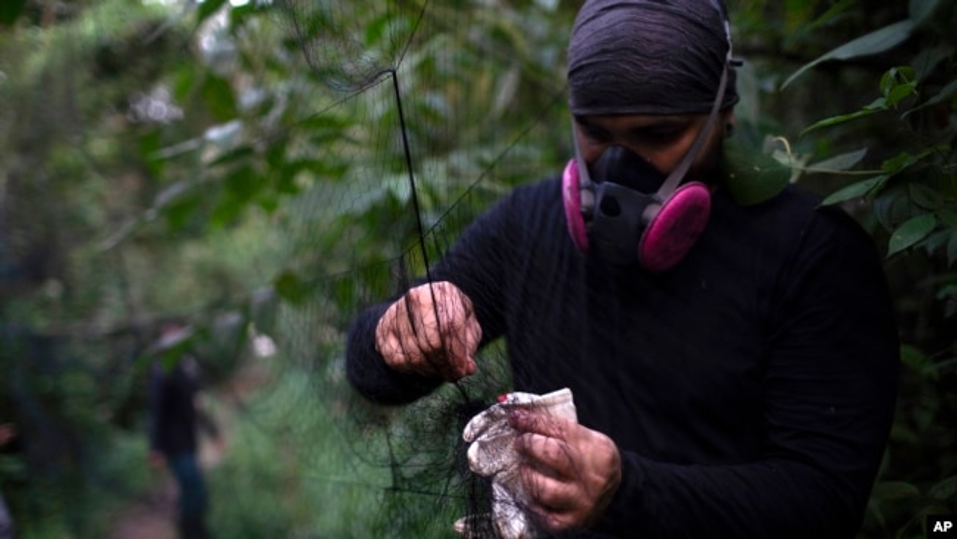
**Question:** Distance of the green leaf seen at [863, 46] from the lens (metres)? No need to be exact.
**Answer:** 1.8

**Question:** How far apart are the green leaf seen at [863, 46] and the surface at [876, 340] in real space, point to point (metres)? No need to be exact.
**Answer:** 0.4

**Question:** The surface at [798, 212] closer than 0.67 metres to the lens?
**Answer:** no

